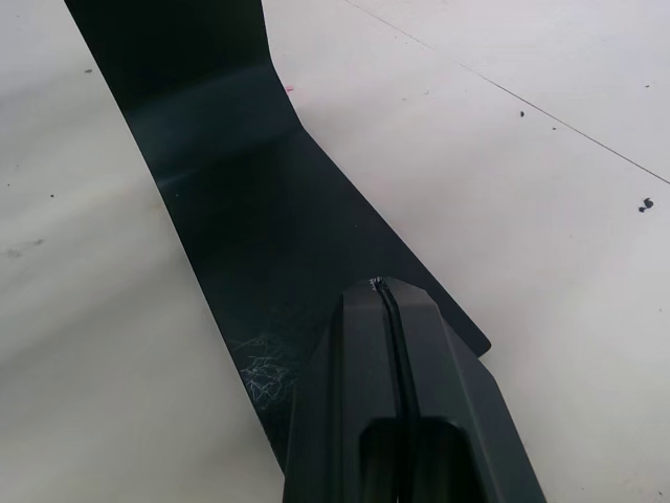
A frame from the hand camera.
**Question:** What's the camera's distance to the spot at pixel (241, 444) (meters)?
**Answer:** 0.085

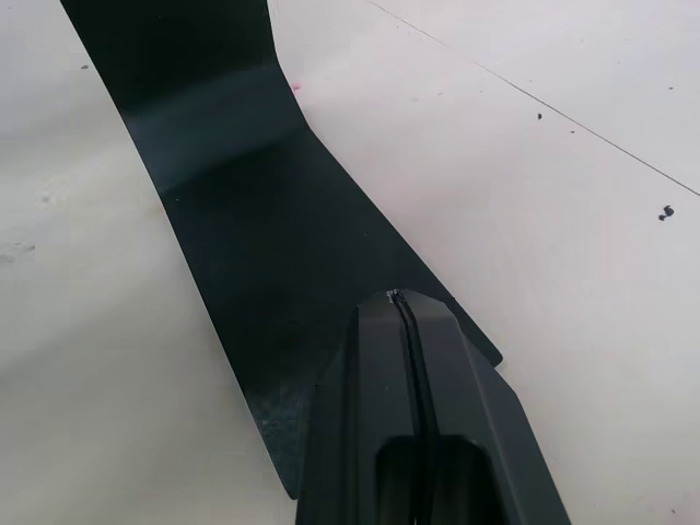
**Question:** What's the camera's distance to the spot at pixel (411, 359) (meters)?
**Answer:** 0.068

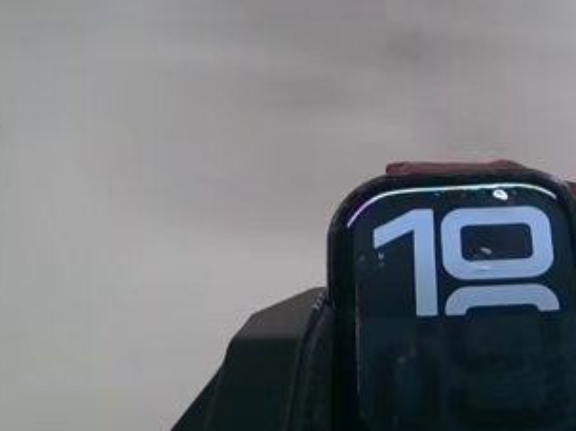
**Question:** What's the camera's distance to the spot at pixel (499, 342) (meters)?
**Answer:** 0.086

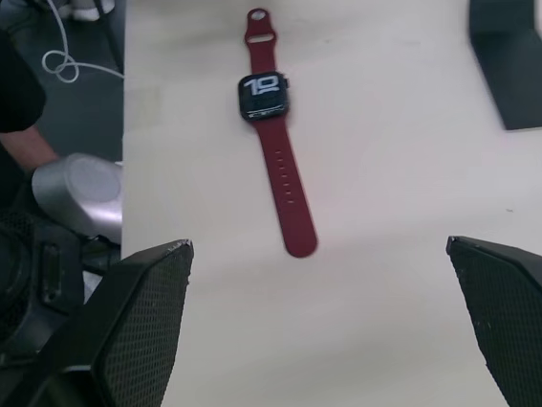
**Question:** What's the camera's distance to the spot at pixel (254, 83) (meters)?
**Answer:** 0.268

